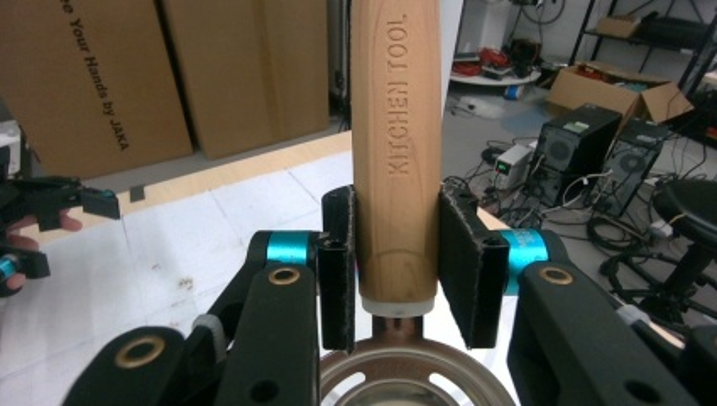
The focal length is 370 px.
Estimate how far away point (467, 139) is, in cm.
223.6
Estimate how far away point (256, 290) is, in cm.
6.3
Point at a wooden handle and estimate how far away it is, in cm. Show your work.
Location: (394, 24)
Edge pixels: (354, 158), (438, 158)
Apparent span = 438 - 354 = 84 px
True span: about 2.2 cm
Distance = focal length * true span / apparent span = 370 * 2.2 / 84 = 9.7 cm
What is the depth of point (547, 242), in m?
0.08
